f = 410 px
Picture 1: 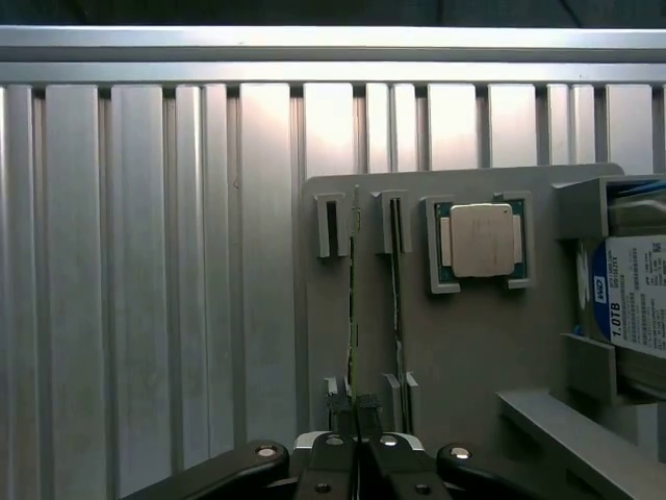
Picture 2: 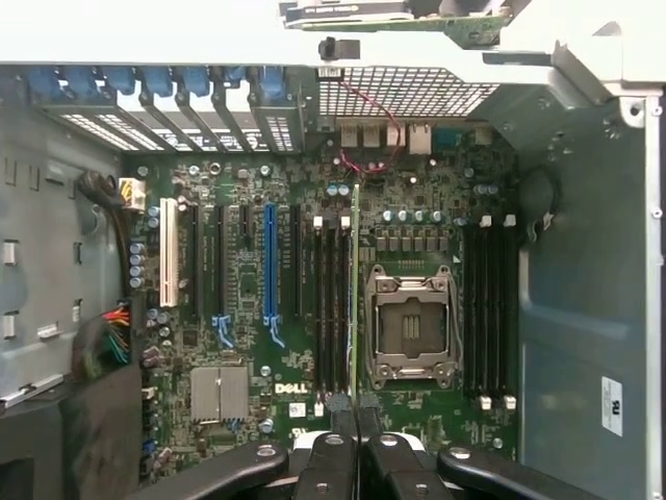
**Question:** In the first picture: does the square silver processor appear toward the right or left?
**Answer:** Right.

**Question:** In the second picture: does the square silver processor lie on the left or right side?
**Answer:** Left.

